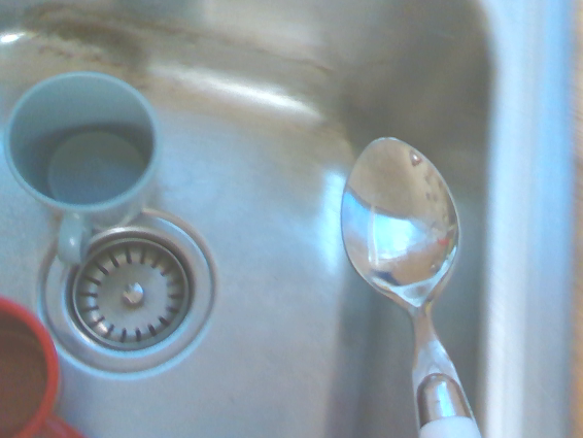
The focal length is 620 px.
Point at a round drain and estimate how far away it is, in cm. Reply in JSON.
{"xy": [131, 289], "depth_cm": 45.8}
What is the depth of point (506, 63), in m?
0.327
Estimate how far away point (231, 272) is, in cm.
45.9
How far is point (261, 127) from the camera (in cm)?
48.8
